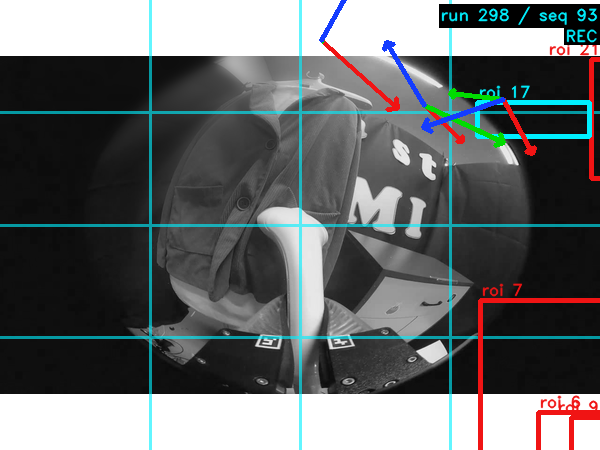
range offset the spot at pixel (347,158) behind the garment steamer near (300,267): 0.12 m
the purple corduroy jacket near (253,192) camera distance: 0.22 m
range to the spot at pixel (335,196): 0.25 m
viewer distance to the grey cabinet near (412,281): 0.24 m
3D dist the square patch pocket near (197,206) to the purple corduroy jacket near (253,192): 0.12 m
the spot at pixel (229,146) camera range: 0.21 m
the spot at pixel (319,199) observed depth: 0.24 m
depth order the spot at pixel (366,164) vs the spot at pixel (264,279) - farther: The spot at pixel (366,164)
